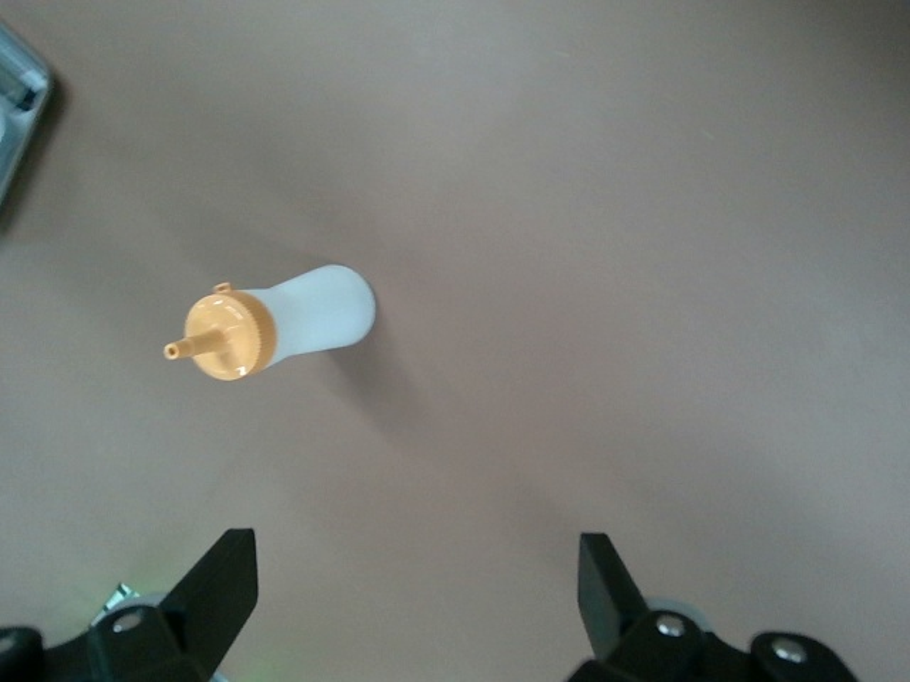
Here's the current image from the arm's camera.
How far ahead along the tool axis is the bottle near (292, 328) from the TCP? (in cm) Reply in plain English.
Around 20.1 cm forward.
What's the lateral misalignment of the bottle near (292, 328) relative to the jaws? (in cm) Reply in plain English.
Looks like 9.5 cm to the left.
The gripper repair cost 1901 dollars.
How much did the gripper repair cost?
The gripper repair cost 1901 dollars.
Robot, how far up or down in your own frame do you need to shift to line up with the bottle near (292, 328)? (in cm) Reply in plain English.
I'd say 4.6 cm up.
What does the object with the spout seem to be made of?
It seems to be made of plastic.
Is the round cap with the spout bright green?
No, it's yellow-orange.
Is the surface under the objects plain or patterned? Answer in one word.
Plain
